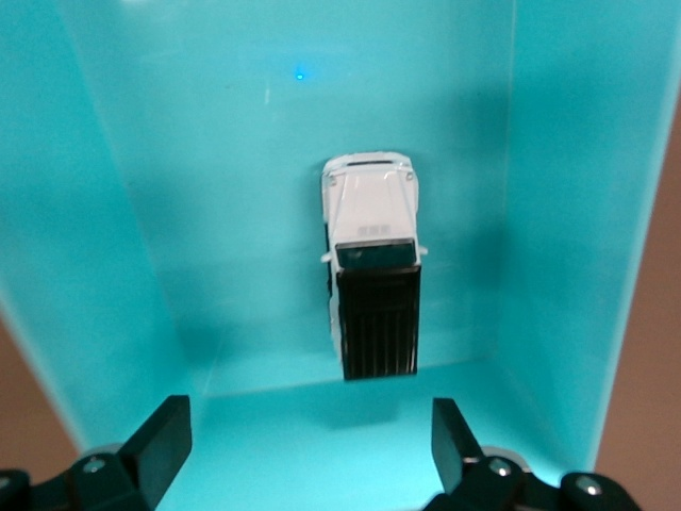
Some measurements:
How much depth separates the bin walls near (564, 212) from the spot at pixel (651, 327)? 10.8 centimetres
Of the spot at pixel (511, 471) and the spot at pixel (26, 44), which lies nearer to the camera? the spot at pixel (511, 471)
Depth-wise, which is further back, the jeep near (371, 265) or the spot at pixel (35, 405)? the spot at pixel (35, 405)
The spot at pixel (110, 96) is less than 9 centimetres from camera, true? no
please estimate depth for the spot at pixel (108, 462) 10.7 centimetres
